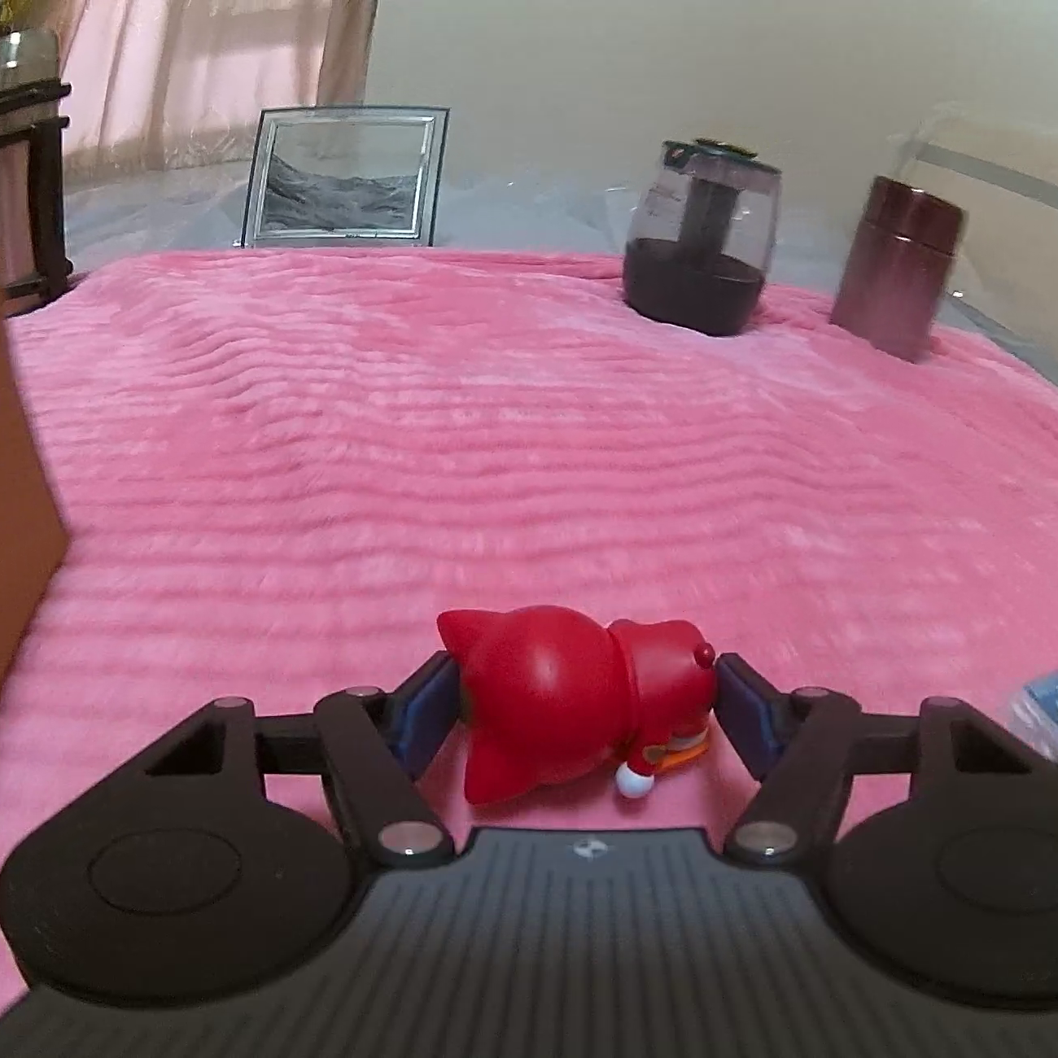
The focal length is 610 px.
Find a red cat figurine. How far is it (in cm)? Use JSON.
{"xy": [561, 696], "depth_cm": 12.6}
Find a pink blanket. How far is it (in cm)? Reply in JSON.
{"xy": [299, 456], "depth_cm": 24.0}
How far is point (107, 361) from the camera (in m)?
0.289
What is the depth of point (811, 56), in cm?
100.3
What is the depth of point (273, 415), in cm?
25.9
